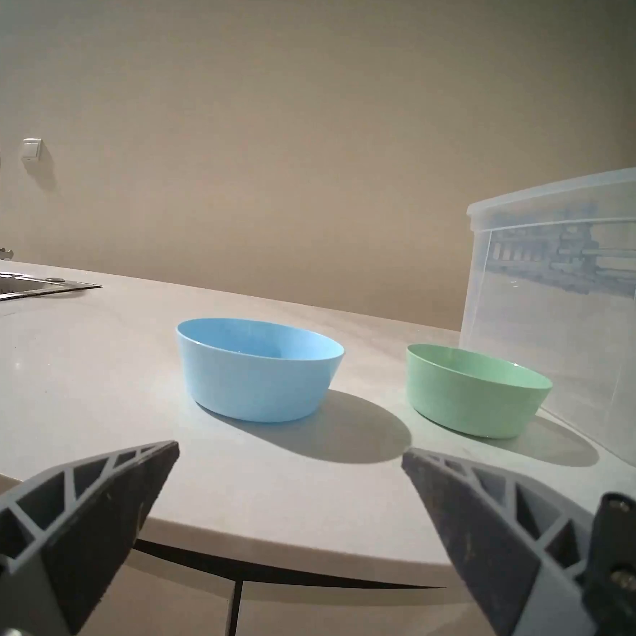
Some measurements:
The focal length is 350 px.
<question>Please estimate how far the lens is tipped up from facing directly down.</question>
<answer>82°</answer>
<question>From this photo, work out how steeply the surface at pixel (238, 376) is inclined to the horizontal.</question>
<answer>75°</answer>
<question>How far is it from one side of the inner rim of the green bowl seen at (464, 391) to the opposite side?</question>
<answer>4.4 in</answer>
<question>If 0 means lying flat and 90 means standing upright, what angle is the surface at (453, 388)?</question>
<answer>74°</answer>
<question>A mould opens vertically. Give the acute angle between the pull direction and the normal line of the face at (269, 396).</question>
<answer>77°</answer>
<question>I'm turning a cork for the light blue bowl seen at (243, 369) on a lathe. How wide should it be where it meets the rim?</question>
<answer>4.4 in</answer>
